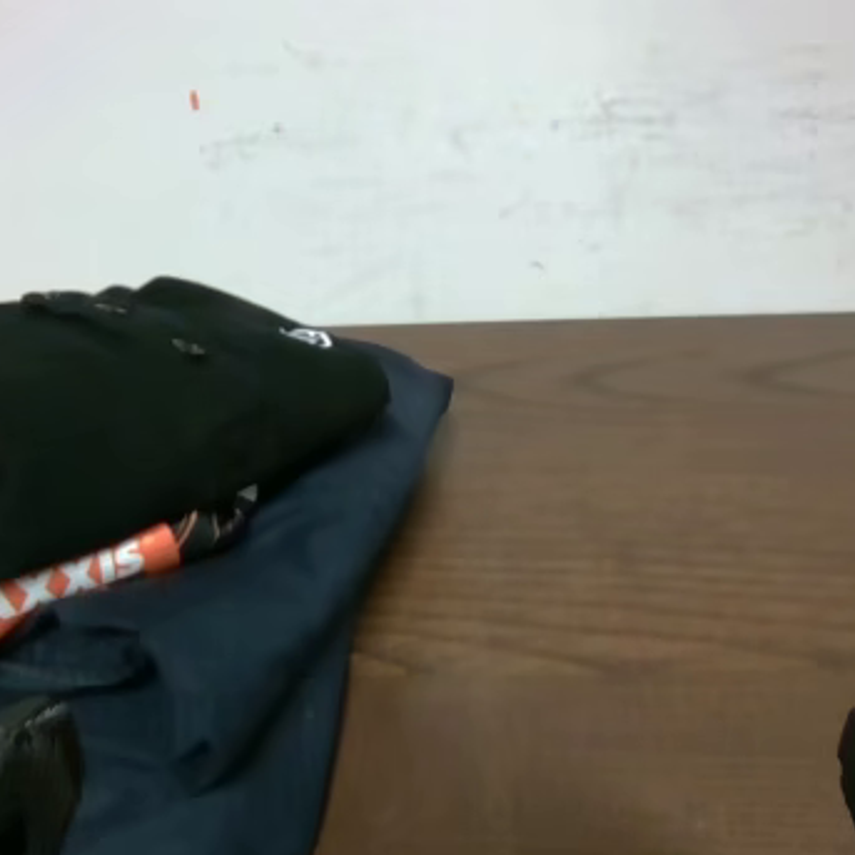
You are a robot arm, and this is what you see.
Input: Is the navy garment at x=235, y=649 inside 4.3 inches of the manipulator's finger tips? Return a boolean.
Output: false
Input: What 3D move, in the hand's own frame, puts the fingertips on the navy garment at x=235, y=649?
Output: left 2.7 inches / down 3.5 inches / forward 4.8 inches
